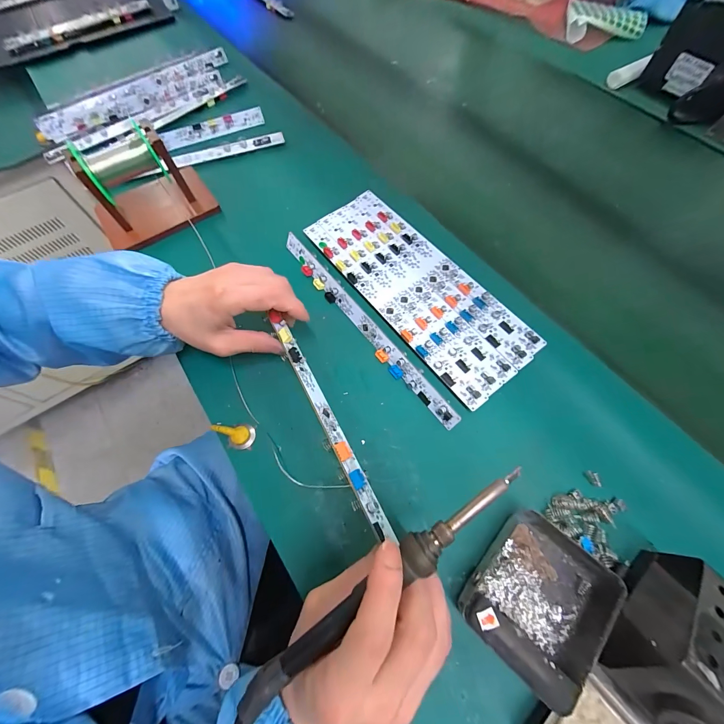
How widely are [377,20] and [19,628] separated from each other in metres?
1.078

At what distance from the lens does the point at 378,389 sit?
12.47 inches

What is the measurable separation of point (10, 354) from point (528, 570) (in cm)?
49.4

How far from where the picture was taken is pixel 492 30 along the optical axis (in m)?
0.616

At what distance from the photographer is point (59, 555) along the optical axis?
9.66 inches

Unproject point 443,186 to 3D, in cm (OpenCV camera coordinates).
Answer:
(11.6, -25.2, 45.7)

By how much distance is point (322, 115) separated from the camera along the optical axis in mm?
518

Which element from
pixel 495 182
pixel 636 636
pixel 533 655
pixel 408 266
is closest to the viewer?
pixel 533 655

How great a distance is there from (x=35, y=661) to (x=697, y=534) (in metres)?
0.467

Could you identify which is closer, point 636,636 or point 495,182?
point 636,636

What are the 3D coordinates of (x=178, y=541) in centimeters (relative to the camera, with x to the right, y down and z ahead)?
(-21.6, 21.2, 37.6)

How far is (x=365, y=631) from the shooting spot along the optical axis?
0.518 ft

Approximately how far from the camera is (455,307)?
0.339 metres

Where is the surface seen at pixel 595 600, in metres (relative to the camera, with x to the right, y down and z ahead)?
(0.173, 0.176, 0.236)

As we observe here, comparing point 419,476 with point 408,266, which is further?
point 408,266

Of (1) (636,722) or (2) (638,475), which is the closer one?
(1) (636,722)

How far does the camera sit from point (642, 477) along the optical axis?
27.0 cm

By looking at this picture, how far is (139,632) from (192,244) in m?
0.403

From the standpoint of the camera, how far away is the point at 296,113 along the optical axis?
51.0 centimetres

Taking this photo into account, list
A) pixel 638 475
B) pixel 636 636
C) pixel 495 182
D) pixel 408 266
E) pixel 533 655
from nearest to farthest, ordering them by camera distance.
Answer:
1. pixel 533 655
2. pixel 636 636
3. pixel 638 475
4. pixel 408 266
5. pixel 495 182

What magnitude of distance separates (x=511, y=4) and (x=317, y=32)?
15.70 inches

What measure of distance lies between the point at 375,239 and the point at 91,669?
0.436 meters

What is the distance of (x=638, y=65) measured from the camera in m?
0.515
